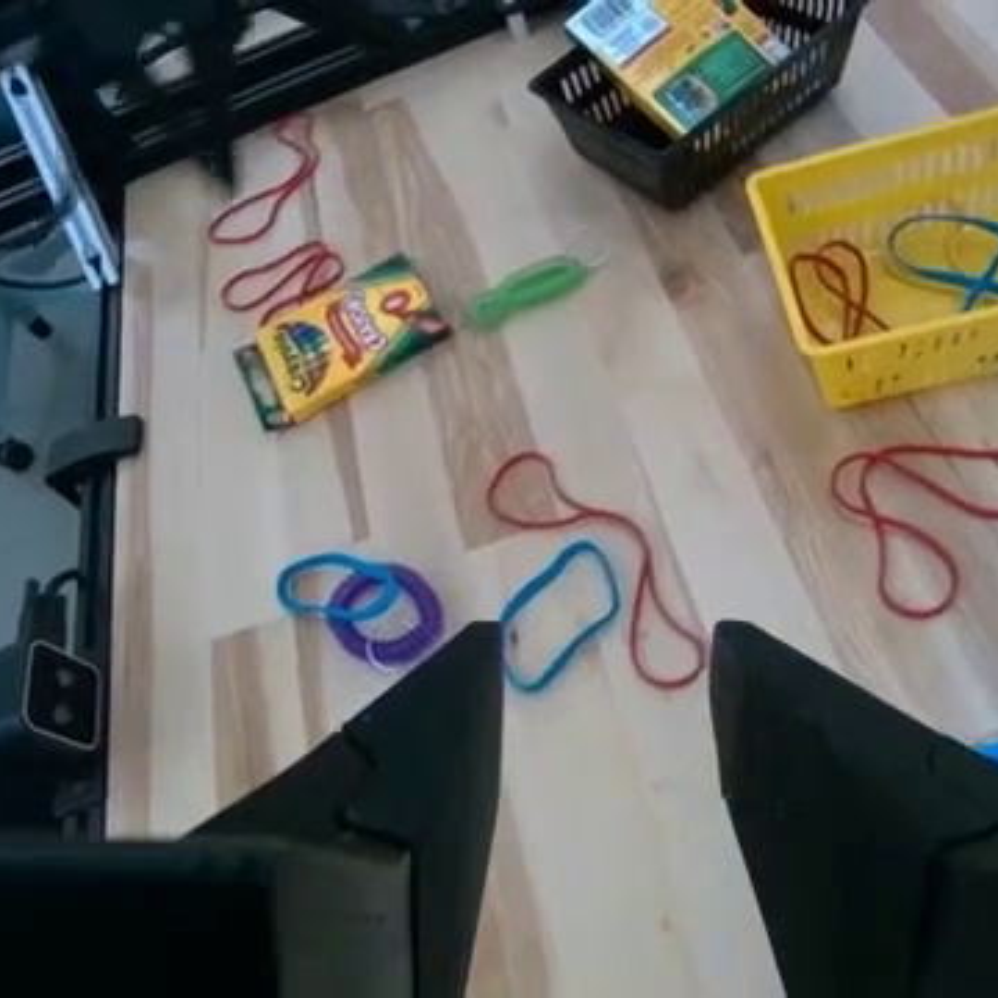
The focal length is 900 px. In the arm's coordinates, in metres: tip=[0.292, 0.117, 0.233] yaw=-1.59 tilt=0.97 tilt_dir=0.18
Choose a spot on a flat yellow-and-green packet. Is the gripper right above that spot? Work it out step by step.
Flat yellow-and-green packet: pixel (339, 331)
Going straight down, the gripper lands at: (752, 939)
Offset right in the image ≈ -0.180 m
Offset up in the image ≈ 0.307 m
Image right, in the arm's axes = (cos(yaw), sin(yaw)) = (cos(-1.59), sin(-1.59)) = (-0.019, -1.000)
Image up, in the arm's axes = (-sin(yaw), cos(yaw)) = (1.000, -0.019)
Move = offset right · image right + offset up · image up = -0.180 · (-0.019, -1.000) + 0.307 · (1.000, -0.019) = (0.310, 0.174) m
Goal = tip + move = (0.292, 0.117) + (0.310, 0.174) = (0.602, 0.291) m
Length of the move = √(0.310² + 0.174²) = 0.355 m
Lined up (within 0.02 m)? 0.355 ≥ 0.02, so no
